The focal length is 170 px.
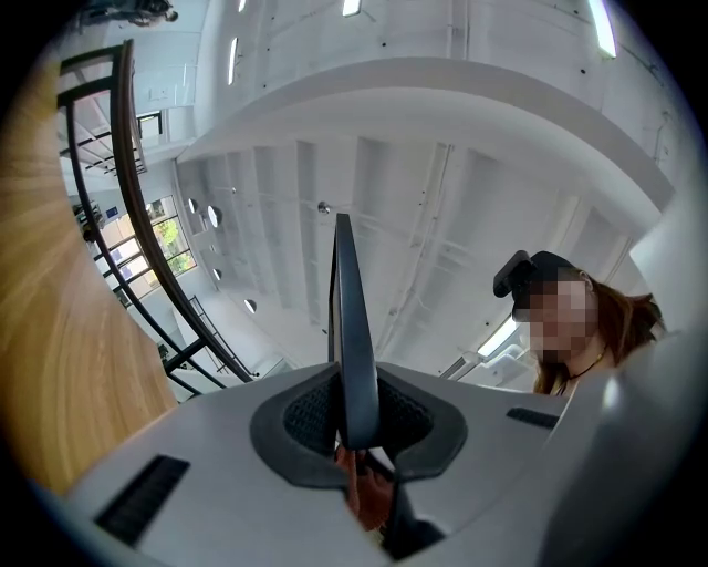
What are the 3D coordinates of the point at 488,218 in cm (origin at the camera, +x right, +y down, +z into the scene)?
(174.9, -80.7, 174.9)

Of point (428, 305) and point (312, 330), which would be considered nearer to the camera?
point (428, 305)

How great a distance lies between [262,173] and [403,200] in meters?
3.716

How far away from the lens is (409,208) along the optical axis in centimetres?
234.9

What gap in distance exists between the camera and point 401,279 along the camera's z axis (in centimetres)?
294.0

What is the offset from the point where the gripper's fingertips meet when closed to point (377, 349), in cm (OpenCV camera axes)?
(67.0, 179.5, 422.3)

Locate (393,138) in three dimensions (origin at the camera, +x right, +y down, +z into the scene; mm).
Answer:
(568, -1995, 1908)

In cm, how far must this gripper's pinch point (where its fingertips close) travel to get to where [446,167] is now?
250.0

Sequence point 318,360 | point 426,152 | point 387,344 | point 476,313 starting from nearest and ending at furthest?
point 426,152 < point 476,313 < point 387,344 < point 318,360

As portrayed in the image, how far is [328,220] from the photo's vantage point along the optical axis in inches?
132.20

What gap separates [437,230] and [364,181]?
4.707 feet

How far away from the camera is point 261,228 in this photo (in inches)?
182.46

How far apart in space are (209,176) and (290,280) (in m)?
5.263

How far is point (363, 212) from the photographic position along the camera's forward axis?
9.331ft

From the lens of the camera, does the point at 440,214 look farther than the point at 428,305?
No

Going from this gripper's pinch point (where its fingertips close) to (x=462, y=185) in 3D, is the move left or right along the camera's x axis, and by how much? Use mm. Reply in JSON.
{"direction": "right", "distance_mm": 1393}

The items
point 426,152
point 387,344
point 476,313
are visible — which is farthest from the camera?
point 387,344

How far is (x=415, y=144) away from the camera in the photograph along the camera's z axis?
185.3 cm

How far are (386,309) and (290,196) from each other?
343.5cm

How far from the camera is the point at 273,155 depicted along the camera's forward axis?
3.285 meters

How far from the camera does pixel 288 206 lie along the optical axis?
3800 millimetres

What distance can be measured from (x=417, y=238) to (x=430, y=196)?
65.4cm

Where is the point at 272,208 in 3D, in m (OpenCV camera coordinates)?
(-2.201, -1.996, 4.168)

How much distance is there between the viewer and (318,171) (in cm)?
295.3

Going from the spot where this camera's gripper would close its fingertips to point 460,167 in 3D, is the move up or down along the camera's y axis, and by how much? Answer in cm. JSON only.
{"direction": "up", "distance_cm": 146.5}

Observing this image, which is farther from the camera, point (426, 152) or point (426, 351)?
point (426, 351)

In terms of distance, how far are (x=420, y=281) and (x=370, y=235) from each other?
122.0 centimetres
